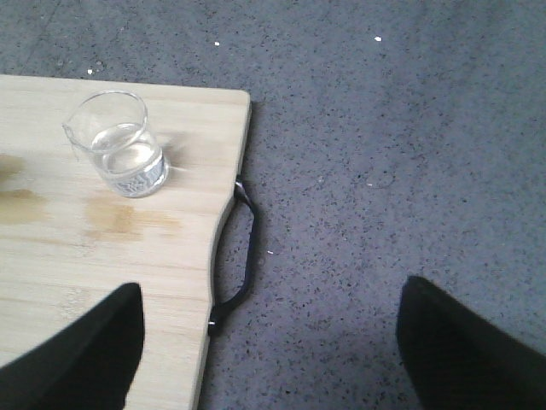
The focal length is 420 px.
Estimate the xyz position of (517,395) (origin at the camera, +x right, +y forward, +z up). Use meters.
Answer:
(0.037, 0.064, -0.030)

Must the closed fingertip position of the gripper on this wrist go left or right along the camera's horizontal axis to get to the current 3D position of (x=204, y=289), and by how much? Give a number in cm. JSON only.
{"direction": "left", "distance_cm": 4.6}

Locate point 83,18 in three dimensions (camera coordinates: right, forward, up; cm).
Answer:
(-19.6, 42.8, 18.0)

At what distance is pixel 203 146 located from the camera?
319 millimetres

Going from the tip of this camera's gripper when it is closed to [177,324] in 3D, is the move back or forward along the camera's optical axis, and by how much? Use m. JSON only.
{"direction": "forward", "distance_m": 0.134}

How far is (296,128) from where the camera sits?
350 millimetres

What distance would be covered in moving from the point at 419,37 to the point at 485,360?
0.387 m

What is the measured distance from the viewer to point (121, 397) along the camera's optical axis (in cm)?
9.6

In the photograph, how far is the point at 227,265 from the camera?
0.289 meters

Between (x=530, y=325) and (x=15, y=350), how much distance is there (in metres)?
0.313

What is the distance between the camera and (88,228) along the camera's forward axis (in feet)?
0.940

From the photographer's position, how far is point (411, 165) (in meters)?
0.328

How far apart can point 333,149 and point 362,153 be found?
0.023m

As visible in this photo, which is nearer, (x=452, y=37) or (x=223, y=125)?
(x=223, y=125)

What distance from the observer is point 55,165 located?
0.315 meters

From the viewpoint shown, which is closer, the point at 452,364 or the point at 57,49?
the point at 452,364

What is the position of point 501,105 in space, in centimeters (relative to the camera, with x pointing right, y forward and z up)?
(19.0, 35.6, 7.6)

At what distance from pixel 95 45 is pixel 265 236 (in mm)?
264

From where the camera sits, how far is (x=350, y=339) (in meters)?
0.263

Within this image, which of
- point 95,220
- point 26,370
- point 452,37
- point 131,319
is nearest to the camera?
point 26,370

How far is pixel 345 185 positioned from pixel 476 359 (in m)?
0.246

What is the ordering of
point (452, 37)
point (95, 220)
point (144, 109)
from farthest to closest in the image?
point (452, 37) → point (95, 220) → point (144, 109)

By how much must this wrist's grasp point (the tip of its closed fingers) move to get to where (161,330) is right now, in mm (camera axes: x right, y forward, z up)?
(-69, 132, -48)

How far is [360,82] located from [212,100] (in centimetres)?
13.4

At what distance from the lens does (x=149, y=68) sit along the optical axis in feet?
1.278

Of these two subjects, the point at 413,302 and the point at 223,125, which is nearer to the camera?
the point at 413,302

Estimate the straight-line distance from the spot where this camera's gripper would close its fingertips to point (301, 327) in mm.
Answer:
160
